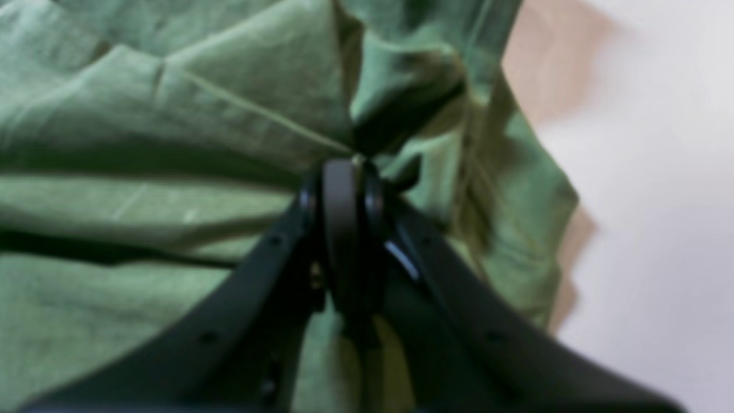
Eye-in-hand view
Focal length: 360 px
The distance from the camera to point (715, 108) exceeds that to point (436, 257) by 5 centimetres.
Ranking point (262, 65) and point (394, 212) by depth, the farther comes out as point (262, 65).
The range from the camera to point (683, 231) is 12 centimetres.
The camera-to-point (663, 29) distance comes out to 14 centimetres.
